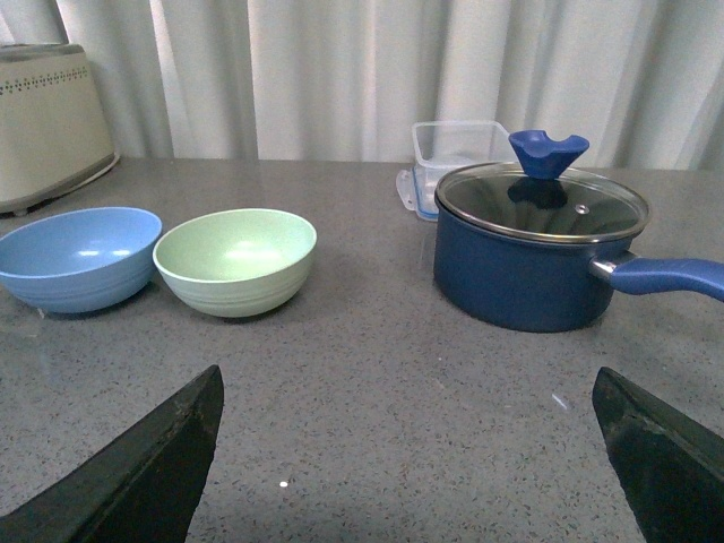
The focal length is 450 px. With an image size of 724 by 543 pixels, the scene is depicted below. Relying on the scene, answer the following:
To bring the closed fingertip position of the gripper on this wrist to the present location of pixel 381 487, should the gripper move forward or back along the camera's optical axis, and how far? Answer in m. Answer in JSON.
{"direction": "forward", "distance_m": 0.147}

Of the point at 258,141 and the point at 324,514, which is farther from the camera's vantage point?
the point at 258,141

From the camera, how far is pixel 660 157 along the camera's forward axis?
747 mm

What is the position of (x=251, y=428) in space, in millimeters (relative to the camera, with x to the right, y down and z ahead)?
(-69, 95, 282)

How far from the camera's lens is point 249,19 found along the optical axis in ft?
2.18

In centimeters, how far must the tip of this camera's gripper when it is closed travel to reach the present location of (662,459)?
5.1

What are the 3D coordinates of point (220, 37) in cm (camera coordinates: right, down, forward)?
(-22.0, -36.9, 69.0)

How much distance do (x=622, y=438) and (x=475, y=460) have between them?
0.19m

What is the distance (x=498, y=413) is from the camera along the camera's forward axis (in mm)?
292

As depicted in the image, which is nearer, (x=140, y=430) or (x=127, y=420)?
(x=140, y=430)

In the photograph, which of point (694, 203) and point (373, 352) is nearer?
point (373, 352)

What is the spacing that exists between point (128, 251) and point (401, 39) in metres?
0.48

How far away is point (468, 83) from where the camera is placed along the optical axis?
68.1 cm

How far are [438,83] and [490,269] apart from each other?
47.9cm

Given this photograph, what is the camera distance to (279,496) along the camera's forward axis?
0.24 meters

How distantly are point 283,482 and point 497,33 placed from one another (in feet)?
2.15

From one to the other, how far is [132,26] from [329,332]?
2.072 ft

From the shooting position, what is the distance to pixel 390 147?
0.75 m

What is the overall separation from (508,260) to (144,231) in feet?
1.11

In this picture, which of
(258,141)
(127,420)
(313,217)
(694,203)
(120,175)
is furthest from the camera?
(258,141)

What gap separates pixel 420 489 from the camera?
0.25 metres

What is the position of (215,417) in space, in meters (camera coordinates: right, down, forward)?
(-0.031, 0.030, 0.096)

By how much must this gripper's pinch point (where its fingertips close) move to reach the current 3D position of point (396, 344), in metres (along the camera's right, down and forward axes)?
(0.019, 0.030, 0.253)

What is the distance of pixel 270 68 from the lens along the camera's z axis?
0.70m

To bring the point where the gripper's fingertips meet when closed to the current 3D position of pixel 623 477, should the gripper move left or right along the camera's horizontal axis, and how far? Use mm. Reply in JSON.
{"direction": "right", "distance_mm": 45}

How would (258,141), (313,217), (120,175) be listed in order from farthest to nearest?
(258,141)
(120,175)
(313,217)

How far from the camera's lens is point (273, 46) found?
2.239ft
